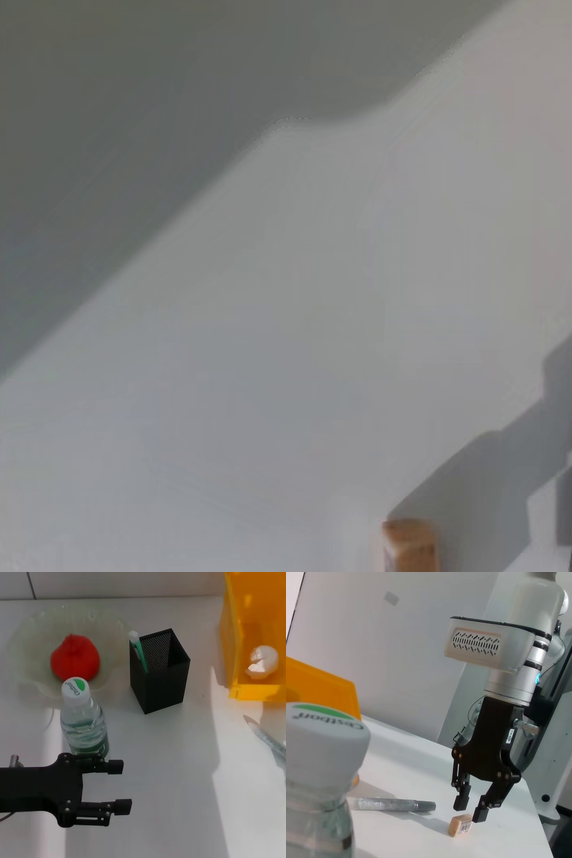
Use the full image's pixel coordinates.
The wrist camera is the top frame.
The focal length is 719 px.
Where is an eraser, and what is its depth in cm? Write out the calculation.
Pixel: (411, 546)
Edge pixels: (381, 545), (436, 545)
Size in the image = 436 - 381 = 55 px
Real size ≈ 1.5 cm
Distance = focal length * real size / size in the image = 719 * 1.5 / 55 = 19.6 cm
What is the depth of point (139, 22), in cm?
22.2
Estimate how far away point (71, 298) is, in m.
0.220
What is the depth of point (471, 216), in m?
0.209
